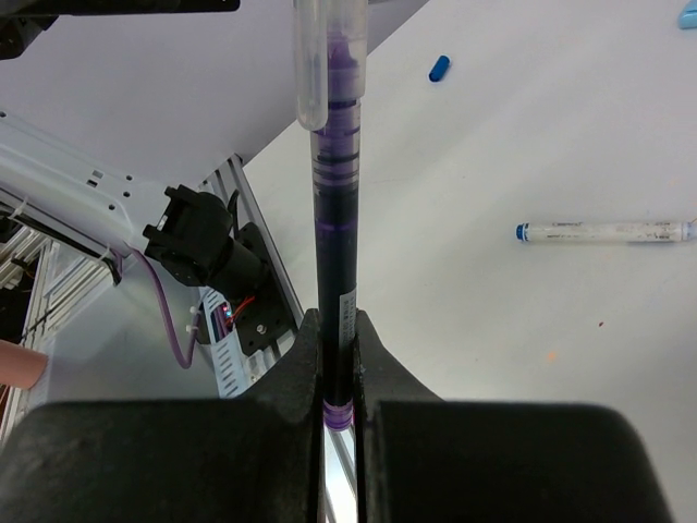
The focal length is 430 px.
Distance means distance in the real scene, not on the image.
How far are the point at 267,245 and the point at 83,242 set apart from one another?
1.283 ft

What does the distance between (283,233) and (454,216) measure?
23.4 cm

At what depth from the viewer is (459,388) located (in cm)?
33.4

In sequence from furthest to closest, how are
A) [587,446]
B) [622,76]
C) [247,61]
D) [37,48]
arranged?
[247,61] > [37,48] > [622,76] > [587,446]

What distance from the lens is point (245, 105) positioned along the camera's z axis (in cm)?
70.5

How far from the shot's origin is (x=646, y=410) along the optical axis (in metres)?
0.263

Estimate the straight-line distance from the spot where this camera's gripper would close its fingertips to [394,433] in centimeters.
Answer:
11.2

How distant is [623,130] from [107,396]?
694mm

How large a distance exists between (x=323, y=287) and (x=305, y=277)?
0.398 metres

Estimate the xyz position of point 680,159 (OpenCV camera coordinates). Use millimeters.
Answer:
(259, -80, 327)

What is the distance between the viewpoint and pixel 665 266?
11.68 inches

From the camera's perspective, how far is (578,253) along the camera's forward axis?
0.334m

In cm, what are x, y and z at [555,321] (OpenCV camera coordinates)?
(15.8, 4.5, 31.9)

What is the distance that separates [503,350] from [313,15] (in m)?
0.311

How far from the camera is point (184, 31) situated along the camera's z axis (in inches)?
23.83

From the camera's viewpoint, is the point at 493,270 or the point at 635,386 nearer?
the point at 635,386

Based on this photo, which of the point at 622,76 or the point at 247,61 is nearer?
the point at 622,76

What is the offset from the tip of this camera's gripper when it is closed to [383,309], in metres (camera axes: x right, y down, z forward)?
(0.038, 0.025, 0.262)

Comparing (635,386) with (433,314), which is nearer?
(635,386)

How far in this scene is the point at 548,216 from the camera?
0.364 meters

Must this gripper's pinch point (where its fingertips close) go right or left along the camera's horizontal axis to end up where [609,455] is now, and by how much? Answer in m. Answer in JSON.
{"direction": "right", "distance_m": 0.022}

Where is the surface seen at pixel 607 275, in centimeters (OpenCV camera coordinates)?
(19.5, 0.9, 31.5)

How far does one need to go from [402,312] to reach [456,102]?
0.876 feet

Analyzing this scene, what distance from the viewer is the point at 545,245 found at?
1.160 ft

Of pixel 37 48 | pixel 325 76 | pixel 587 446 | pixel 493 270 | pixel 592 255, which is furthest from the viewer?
pixel 37 48

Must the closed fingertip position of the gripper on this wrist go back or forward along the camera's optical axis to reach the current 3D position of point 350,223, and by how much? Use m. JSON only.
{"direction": "back", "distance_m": 0.058}

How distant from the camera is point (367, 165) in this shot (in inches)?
21.04
